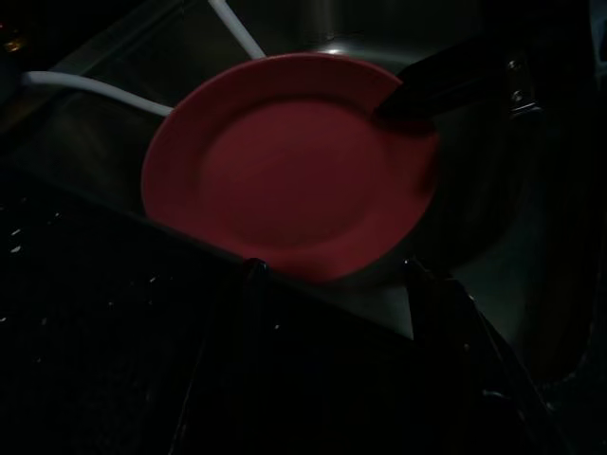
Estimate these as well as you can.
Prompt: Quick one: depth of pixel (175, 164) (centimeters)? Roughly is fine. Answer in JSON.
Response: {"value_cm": 24}

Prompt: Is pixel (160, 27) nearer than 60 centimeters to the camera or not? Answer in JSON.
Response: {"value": true}

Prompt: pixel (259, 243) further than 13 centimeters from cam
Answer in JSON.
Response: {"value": true}

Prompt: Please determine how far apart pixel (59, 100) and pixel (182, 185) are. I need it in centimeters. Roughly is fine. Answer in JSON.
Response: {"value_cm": 16}

